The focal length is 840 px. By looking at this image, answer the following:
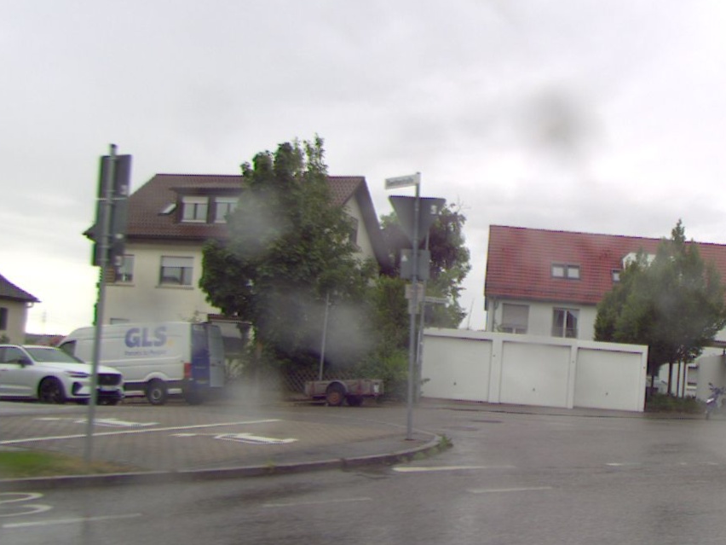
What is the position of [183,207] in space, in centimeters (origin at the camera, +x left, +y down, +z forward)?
(829, -286, 4237)

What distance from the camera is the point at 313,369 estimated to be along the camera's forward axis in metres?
29.1

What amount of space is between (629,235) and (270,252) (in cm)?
3351

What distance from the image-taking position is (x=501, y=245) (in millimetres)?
52529

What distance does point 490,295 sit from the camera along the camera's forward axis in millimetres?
49556

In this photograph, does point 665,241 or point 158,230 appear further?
point 158,230

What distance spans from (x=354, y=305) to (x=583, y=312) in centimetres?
2214

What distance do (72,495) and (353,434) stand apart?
14.3 feet

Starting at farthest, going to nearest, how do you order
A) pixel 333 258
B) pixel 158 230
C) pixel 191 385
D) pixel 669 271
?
pixel 158 230 > pixel 669 271 > pixel 333 258 > pixel 191 385

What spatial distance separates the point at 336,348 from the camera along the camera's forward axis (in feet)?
94.8

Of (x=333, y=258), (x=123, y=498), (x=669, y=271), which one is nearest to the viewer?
(x=123, y=498)

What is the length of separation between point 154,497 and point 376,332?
27366 mm

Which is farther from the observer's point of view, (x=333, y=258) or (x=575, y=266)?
(x=575, y=266)

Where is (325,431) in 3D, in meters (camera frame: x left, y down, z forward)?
(0.50, 2.14, 11.81)

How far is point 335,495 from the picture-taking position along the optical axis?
7.54 meters

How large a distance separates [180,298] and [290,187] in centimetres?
1488

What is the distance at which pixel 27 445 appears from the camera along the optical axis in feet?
30.6

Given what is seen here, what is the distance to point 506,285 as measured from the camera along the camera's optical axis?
162 ft

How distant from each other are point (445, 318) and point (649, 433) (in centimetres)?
1922

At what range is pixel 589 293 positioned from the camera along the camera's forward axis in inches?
1906

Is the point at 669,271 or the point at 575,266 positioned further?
the point at 575,266

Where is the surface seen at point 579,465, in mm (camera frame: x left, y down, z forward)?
(-2583, 2214, 9696)

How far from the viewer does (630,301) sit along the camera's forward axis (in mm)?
34763
